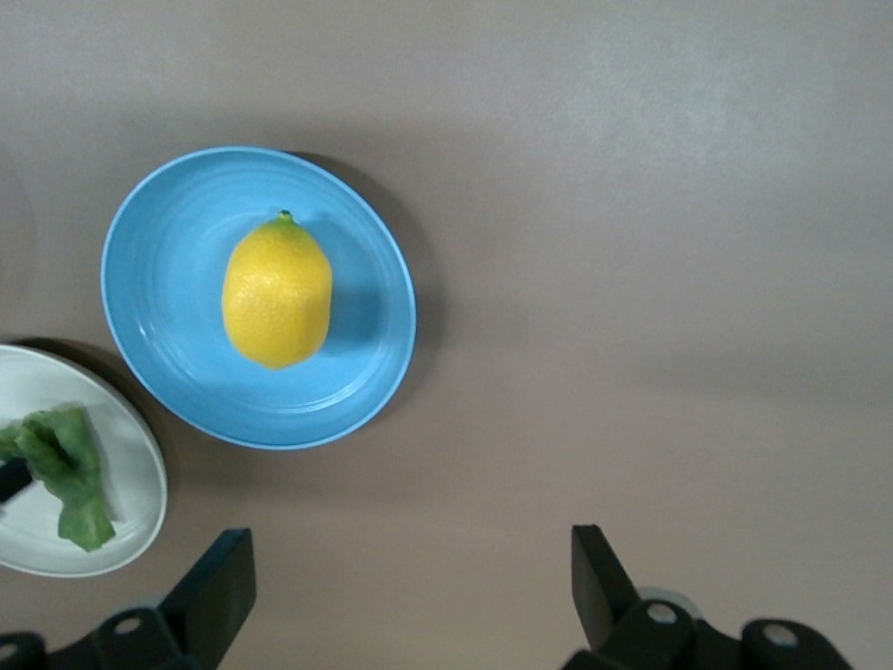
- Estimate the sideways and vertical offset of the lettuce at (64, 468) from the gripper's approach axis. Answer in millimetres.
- Aligning the claw with the lettuce at (64, 468) in the end effector's frame takes 265 mm to the left and 61 mm down.
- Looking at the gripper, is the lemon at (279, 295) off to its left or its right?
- Left for the lemon at (279, 295).
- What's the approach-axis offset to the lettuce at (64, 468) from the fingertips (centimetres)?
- About 22.0 cm along the axis.
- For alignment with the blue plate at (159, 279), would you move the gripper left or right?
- That's left.
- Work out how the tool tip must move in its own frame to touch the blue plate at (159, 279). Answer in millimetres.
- Using the gripper's own axes, the move from the fingertips to the blue plate at (159, 279) is 172 mm to the left, 75 mm up and 189 mm forward.
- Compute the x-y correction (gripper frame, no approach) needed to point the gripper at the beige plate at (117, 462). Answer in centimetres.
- Go 23.2 cm to the left and 5.9 cm down.
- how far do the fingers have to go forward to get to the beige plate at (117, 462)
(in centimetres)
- Approximately 22.8 cm.
